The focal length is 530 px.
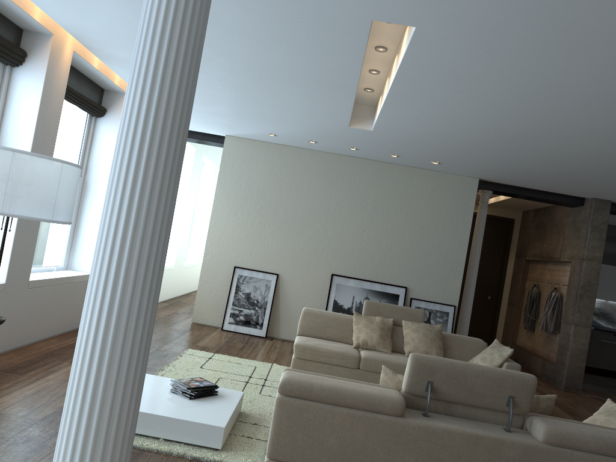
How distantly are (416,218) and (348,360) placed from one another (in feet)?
10.0

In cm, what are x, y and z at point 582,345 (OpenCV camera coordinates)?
(419, 175, 815)

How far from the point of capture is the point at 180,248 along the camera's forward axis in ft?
35.0

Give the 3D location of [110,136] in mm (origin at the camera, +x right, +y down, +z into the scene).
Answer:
(-2500, -1199, 6750)

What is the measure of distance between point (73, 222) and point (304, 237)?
10.9 feet

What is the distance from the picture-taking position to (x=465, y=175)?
27.1 feet

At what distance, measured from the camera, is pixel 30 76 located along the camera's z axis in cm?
491

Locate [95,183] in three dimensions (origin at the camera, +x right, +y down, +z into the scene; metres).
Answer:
(-2.68, -0.60, 6.73)

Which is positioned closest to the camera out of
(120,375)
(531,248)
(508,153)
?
(120,375)

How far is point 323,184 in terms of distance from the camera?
8.34 metres

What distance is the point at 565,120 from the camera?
4.78 meters

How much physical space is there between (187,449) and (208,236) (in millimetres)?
5080

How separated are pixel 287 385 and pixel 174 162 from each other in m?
2.13

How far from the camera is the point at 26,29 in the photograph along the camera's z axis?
16.1 feet

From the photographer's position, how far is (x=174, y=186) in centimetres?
132

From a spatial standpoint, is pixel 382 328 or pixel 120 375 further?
pixel 382 328

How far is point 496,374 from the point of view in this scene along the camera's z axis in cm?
326

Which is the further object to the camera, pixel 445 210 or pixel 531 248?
pixel 531 248

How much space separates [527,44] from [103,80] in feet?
15.8

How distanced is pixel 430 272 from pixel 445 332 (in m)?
1.54

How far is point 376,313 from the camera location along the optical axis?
266 inches

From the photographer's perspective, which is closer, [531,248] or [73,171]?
[73,171]

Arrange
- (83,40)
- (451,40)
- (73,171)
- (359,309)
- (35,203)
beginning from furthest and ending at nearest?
(359,309) → (83,40) → (451,40) → (73,171) → (35,203)
